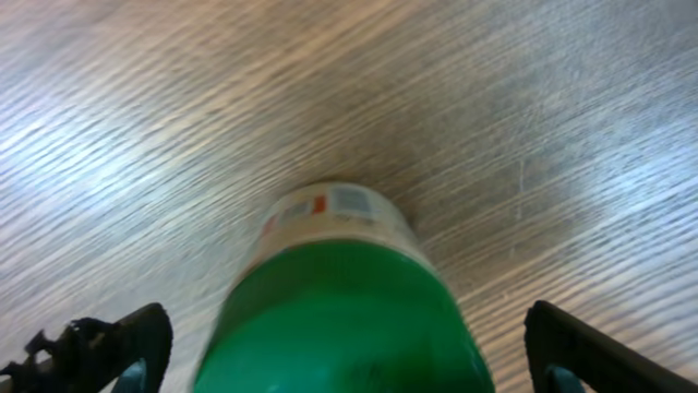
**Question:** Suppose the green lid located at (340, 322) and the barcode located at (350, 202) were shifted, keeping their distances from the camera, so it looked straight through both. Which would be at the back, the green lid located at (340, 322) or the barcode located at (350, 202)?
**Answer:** The barcode.

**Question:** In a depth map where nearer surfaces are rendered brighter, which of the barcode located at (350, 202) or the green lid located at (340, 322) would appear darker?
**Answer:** The barcode.

